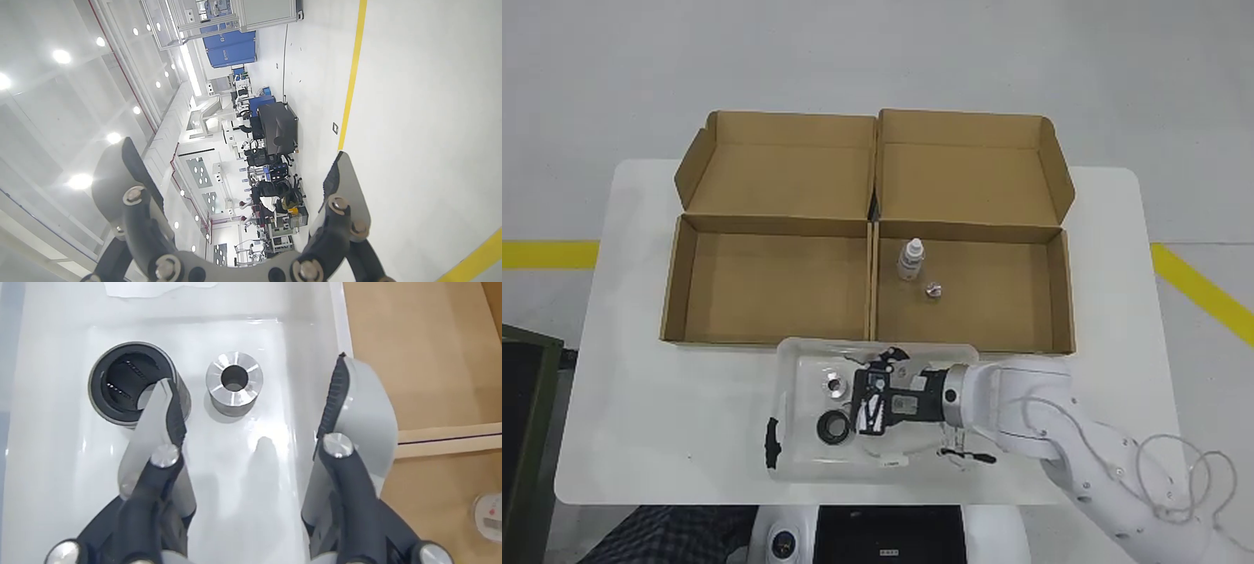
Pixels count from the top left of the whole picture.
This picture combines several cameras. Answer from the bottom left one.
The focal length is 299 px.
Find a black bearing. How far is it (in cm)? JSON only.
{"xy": [130, 381], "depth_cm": 20.3}
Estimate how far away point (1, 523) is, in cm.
14.5
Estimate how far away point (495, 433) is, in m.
0.189
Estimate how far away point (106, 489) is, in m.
0.223
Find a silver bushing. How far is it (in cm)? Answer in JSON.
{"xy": [234, 384], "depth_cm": 21.4}
